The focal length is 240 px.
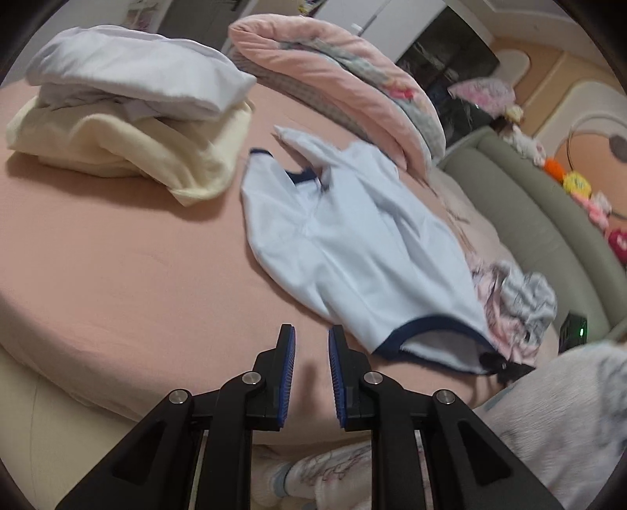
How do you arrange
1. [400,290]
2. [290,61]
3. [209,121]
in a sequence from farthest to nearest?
[290,61] → [400,290] → [209,121]

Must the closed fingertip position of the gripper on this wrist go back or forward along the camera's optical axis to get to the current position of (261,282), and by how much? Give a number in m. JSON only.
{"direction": "forward", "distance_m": 0.043}

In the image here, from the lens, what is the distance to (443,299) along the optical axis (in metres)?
0.217

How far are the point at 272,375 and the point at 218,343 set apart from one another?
0.064 meters

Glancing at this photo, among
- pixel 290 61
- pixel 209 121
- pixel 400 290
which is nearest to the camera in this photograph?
pixel 209 121

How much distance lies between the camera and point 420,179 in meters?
0.944

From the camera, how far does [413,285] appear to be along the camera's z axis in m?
0.201

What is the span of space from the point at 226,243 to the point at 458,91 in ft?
8.168

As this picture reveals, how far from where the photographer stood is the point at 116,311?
0.338ft

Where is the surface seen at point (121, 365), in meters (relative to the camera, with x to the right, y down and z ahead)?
(-0.100, 0.052, 0.089)

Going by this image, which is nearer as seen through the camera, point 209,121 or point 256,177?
point 209,121

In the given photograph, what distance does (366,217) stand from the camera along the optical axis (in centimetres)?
23.8

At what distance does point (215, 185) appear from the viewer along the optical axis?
6.16 inches

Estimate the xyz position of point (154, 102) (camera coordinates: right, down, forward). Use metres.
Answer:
(-0.104, -0.109, 0.105)

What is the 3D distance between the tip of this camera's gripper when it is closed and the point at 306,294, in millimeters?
45

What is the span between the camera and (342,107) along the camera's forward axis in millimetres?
725

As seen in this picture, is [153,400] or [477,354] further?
[477,354]

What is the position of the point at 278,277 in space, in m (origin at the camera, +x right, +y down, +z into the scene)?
(-0.024, 0.008, 0.173)

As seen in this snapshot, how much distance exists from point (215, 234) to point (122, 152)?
98mm

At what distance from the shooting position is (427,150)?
30.14 inches

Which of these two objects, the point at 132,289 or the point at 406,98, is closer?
the point at 132,289

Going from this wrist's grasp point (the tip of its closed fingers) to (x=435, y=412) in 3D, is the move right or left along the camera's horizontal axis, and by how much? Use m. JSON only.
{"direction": "right", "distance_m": 0.040}

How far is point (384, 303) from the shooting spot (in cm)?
19.3

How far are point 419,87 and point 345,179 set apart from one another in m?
0.802

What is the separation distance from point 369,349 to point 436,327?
2.78 inches

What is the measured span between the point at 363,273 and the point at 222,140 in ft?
0.526

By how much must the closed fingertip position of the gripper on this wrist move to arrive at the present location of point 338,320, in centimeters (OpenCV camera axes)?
(2.1, 0.5, 4.6)
